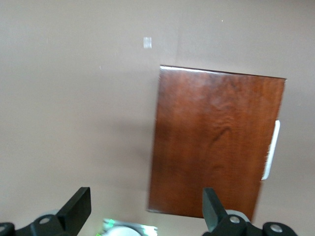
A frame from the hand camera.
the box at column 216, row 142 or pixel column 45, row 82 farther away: Pixel column 45, row 82
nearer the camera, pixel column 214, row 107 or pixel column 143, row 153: Pixel column 214, row 107
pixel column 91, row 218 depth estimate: 0.72 metres
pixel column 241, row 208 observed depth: 0.44 metres
